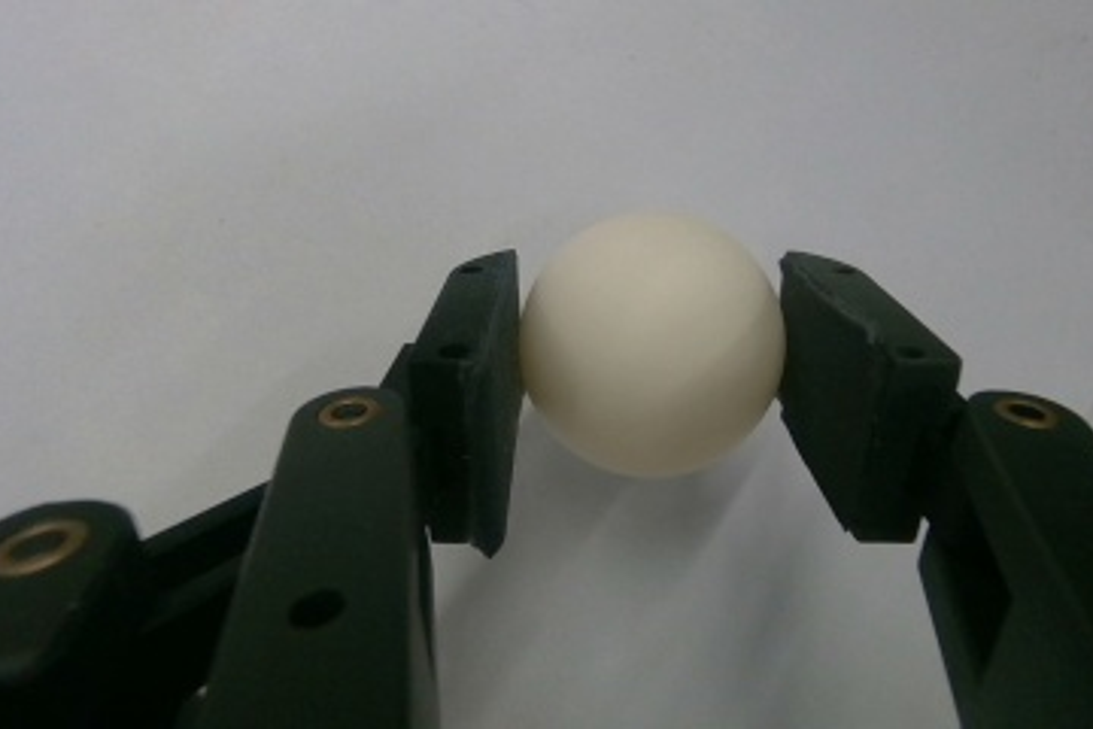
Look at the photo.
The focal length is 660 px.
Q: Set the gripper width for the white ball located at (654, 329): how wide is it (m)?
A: 0.040 meters, roughly.
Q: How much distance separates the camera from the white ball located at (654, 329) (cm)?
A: It's roughly 8.8 centimeters from the lens.
